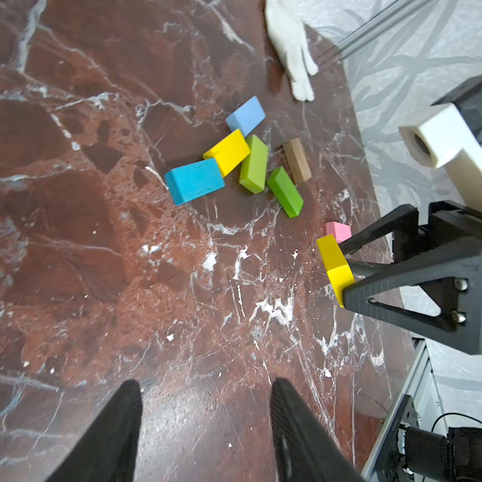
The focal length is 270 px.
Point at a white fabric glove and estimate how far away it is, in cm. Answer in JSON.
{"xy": [286, 34], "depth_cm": 44.1}
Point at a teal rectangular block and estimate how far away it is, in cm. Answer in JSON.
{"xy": [193, 179], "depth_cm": 25.4}
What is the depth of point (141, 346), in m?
0.210
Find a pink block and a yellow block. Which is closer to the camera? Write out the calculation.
Pink block: pixel (338, 226), depth ~ 44.4 cm
Yellow block: pixel (230, 151), depth ~ 29.7 cm
Comparison: 29.7 < 44.4
Closer to the camera: yellow block
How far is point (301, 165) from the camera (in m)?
0.398
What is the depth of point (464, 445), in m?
0.399
